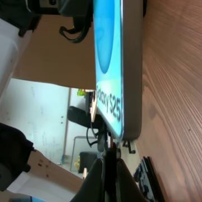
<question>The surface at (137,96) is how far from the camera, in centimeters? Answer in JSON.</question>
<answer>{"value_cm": 6.2}</answer>
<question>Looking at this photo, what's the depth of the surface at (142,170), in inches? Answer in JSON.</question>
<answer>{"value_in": 20.1}</answer>
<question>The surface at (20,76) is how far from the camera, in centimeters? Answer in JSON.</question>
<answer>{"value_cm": 75.6}</answer>
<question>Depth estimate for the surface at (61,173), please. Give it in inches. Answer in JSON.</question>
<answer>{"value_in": 13.8}</answer>
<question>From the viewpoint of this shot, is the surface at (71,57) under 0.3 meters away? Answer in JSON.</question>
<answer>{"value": false}</answer>
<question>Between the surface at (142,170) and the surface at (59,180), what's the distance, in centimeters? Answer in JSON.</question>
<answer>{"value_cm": 26.6}</answer>
